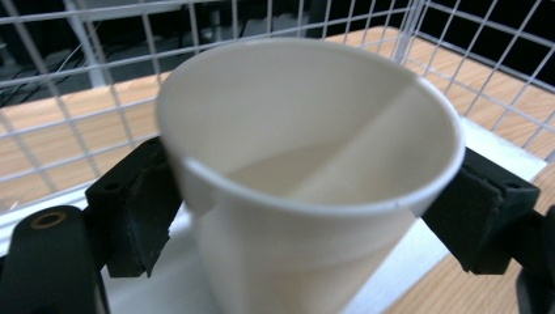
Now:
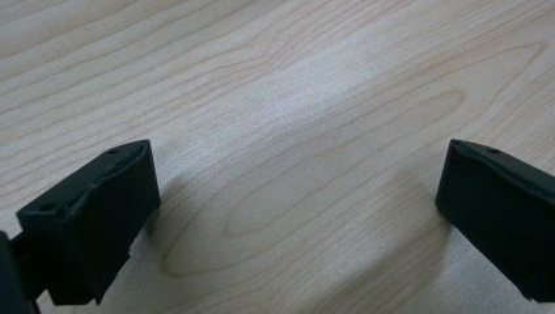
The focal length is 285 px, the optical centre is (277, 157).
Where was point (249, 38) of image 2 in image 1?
out of view
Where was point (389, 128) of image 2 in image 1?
out of view
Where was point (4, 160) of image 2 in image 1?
out of view
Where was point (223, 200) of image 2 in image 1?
out of view
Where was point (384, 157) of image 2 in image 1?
out of view
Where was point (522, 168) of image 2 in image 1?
on the gripper
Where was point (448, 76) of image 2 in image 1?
out of view
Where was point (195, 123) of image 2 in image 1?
out of view
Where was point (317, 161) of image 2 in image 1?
out of view
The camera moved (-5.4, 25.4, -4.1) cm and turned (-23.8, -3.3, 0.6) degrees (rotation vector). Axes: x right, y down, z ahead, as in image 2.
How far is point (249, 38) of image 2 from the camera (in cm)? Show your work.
In image 1: out of view, so can't triangulate
Depth ≈ 12.4 cm
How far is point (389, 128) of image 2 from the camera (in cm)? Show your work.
In image 1: out of view, so can't triangulate
Depth ≈ 10.8 cm
